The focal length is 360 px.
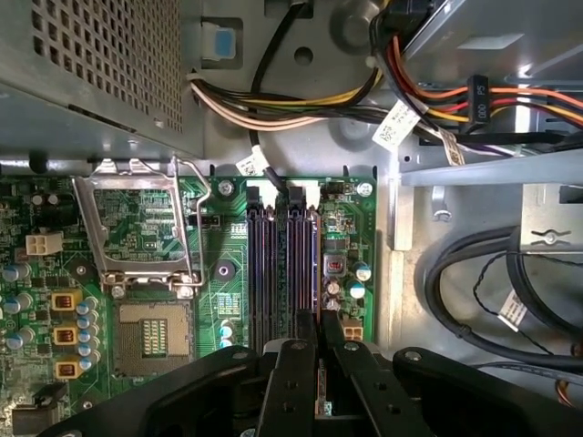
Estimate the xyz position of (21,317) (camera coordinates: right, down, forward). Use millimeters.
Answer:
(-144, 50, 189)

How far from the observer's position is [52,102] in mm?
66

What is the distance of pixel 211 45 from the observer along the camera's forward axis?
18.8 cm

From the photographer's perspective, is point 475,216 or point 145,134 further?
point 475,216

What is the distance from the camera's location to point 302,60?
7.52 inches

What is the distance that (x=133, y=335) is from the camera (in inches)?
7.47

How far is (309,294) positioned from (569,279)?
15.6 centimetres

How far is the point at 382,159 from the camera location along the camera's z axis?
0.197 metres

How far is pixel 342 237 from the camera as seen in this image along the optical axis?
0.191 meters

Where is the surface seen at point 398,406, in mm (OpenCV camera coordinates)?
(24, 41, 79)

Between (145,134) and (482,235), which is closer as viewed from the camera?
(145,134)

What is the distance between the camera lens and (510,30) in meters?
0.119

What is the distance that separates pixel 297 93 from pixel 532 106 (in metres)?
0.114

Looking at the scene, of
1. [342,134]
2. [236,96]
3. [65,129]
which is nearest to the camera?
[65,129]

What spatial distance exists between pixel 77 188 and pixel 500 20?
0.174m

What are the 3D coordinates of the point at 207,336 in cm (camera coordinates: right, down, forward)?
(-4.6, 6.1, 19.4)

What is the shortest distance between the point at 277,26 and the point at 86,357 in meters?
0.202

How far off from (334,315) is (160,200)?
0.105 m

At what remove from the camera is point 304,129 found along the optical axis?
0.194 metres

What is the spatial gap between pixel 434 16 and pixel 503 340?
18.4 centimetres

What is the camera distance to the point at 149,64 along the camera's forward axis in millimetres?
117

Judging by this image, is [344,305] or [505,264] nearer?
[344,305]

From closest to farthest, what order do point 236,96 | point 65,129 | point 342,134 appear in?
point 65,129, point 236,96, point 342,134
